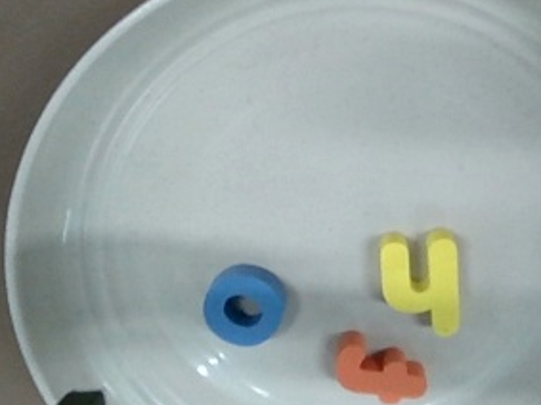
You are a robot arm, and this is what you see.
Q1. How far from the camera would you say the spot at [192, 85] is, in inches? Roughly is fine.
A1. 8

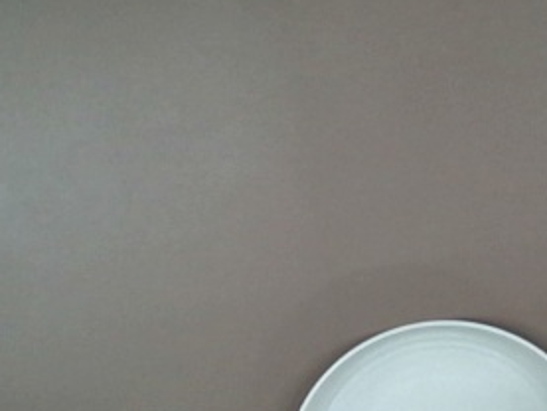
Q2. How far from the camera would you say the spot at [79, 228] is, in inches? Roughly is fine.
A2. 20

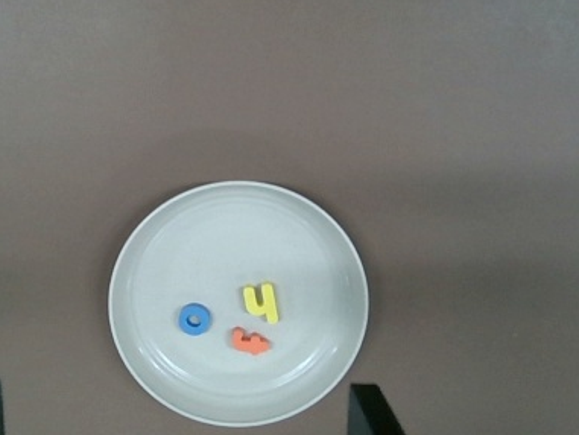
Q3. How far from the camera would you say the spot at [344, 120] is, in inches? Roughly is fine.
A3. 18

